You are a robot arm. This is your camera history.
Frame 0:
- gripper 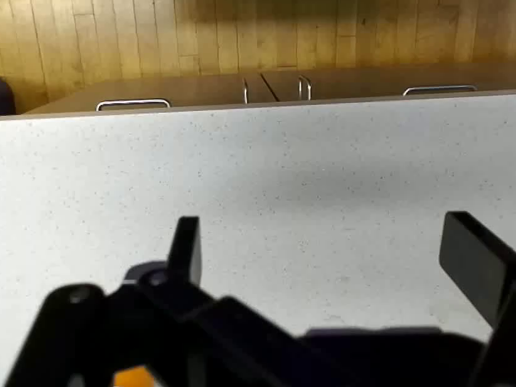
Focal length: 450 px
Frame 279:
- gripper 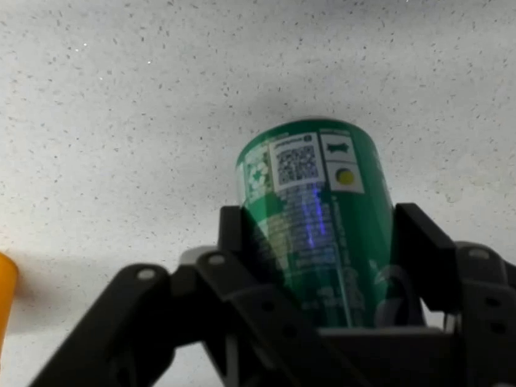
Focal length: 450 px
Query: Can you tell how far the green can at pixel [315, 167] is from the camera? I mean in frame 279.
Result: ~151 millimetres.
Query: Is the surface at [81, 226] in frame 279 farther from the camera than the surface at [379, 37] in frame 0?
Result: No.
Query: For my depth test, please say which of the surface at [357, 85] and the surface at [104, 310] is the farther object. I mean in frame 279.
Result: The surface at [357, 85].
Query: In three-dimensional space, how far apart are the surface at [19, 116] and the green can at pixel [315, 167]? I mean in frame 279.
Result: ~248 millimetres.
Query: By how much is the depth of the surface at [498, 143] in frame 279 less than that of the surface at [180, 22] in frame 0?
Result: 948 millimetres.
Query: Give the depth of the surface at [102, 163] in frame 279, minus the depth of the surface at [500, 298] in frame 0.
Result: 212 millimetres.
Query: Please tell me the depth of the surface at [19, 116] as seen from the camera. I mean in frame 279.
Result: ~307 millimetres.
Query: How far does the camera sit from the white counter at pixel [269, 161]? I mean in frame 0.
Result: ~538 millimetres.
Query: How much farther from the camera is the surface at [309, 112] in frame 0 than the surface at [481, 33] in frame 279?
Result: 206 millimetres.
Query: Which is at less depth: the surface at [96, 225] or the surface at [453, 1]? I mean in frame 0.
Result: The surface at [96, 225].
